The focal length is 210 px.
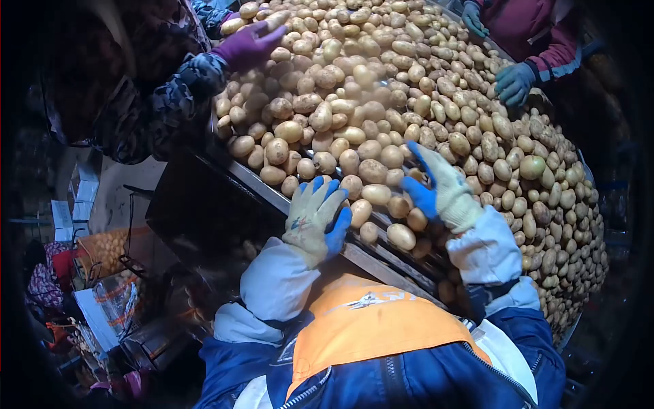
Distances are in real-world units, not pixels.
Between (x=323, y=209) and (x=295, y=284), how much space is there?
0.419 ft

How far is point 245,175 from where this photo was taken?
409 mm

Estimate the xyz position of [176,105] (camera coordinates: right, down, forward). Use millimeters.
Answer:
(-236, -148, 238)

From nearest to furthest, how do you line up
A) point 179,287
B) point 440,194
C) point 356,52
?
point 440,194 < point 356,52 < point 179,287

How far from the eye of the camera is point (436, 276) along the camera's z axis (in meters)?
0.431

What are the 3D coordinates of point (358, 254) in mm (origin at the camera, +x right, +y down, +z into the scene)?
(60, 103, 389)

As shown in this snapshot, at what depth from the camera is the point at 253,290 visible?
0.292m

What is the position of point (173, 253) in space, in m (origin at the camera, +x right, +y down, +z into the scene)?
(-0.391, 0.134, 0.410)

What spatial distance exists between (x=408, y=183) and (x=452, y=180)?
76 mm

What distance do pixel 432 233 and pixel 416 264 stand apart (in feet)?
0.265

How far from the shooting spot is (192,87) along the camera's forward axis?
0.248 metres

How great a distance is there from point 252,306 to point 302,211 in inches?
7.07

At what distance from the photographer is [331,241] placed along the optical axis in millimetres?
345

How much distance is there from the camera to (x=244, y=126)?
17.30 inches

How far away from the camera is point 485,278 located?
0.756ft

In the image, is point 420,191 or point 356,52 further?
point 356,52

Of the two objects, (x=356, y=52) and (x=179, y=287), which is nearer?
(x=356, y=52)

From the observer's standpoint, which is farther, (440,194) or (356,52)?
(356,52)

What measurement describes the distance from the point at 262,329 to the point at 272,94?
47.2cm

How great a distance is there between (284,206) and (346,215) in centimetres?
12.4

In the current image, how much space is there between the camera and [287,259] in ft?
1.028

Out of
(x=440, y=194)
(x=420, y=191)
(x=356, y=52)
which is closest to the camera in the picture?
(x=440, y=194)

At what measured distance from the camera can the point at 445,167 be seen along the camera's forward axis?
294 mm
